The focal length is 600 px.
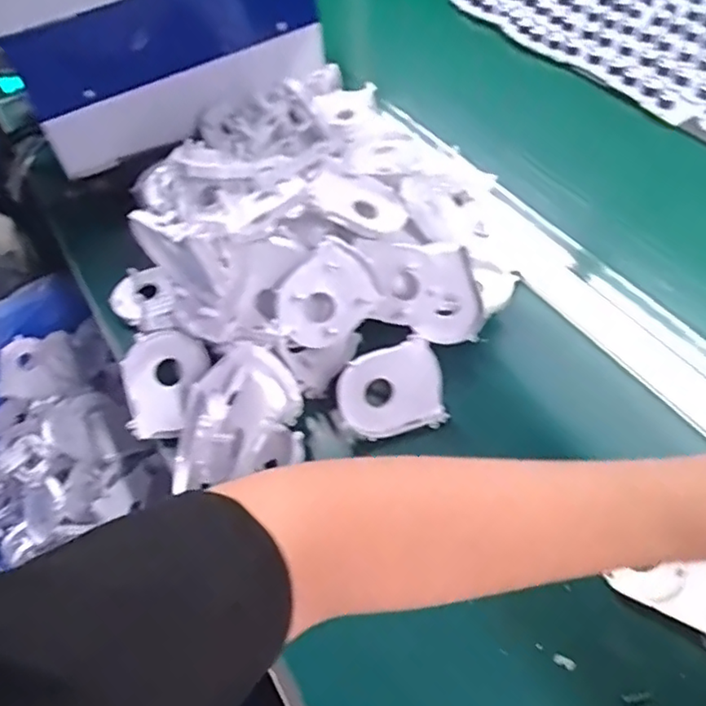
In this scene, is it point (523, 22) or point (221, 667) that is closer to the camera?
point (221, 667)

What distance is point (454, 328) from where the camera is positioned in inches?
20.34

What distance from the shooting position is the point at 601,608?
38.0cm

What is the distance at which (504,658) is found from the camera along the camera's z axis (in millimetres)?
374

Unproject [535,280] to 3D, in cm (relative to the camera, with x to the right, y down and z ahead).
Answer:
(16.8, -6.7, 55.5)

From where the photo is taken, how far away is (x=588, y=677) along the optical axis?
364 millimetres

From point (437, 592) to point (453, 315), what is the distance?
274mm

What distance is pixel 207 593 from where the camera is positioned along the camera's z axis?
0.224 meters

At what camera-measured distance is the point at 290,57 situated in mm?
689

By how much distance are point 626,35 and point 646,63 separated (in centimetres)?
6.2

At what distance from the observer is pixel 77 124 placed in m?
0.606

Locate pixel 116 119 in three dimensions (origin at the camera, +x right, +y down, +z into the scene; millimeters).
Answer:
(-247, -244, 626)

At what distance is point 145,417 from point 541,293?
362 millimetres

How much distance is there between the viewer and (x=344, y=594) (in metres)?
0.276

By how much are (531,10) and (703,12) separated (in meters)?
0.218

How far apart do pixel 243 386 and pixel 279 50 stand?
0.424m

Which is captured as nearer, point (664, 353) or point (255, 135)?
point (664, 353)

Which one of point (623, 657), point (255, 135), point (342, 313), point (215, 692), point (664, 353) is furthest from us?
point (255, 135)

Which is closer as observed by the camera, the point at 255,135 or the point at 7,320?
the point at 255,135

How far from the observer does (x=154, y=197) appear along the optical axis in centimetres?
58.1

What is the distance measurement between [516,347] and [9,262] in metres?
0.836

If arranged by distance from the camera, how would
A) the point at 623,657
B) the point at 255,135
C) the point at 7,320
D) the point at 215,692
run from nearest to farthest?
1. the point at 215,692
2. the point at 623,657
3. the point at 255,135
4. the point at 7,320

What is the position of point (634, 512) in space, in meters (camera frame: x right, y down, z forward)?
(0.126, 0.071, 0.269)
